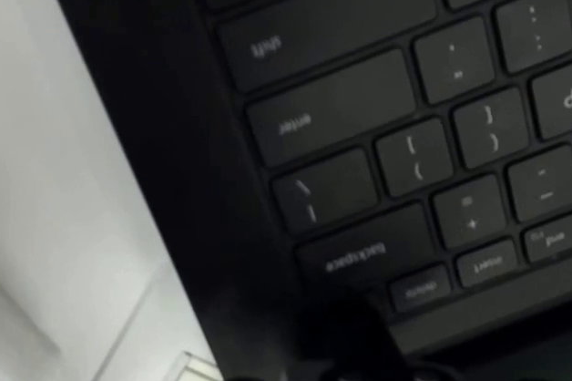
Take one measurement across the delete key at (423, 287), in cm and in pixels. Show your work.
Real span ~ 1.6 cm
Edge pixels: (391, 300), (449, 278)
Span in pixels = sqrt((449 - 391)**2 + (300 - 278)**2) = 62 px
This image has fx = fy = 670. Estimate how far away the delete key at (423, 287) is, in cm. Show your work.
Depth = focal length * real span / span in pixels = 670 * 1.6 / 62 = 17.3 cm
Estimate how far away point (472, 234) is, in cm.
16.5
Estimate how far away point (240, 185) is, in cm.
15.5
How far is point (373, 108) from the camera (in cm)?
15.1
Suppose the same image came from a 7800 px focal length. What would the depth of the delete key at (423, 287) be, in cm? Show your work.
Depth = focal length * real span / span in pixels = 7800 * 1.6 / 62 = 201.3 cm
